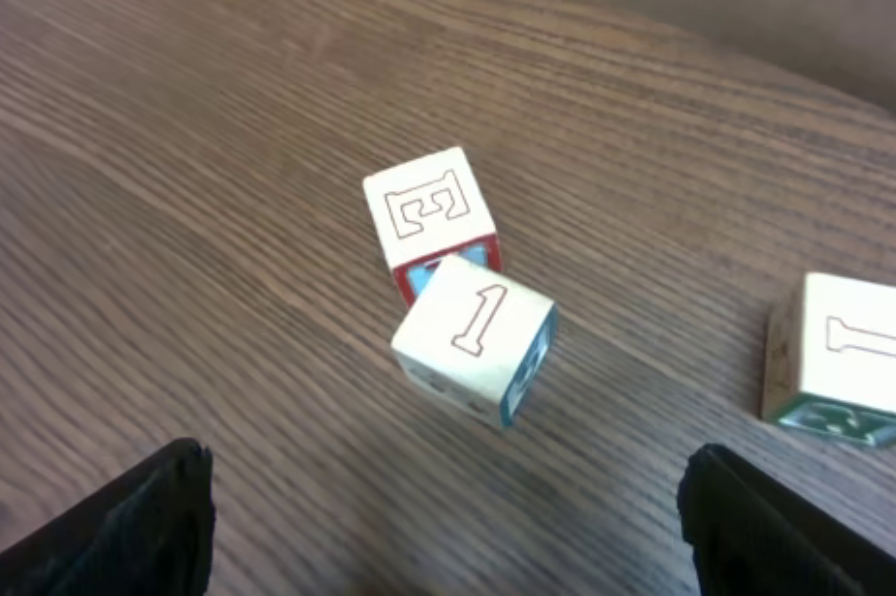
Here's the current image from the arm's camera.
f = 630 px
**Question:** To widen the gap between the red-faced cube at [422, 196] and the white cube at [852, 343] by nudging only the white cube at [852, 343], which side of the white cube at [852, 343] do you touch, right or left, in the camera's view?
A. left B. right
**Answer:** A.

**Question:** Suppose I flip the picture like a mirror. Where does the red-faced cube at [422, 196] land relative to the white cube at [852, 343]: right or left?
A. left B. right
**Answer:** B.

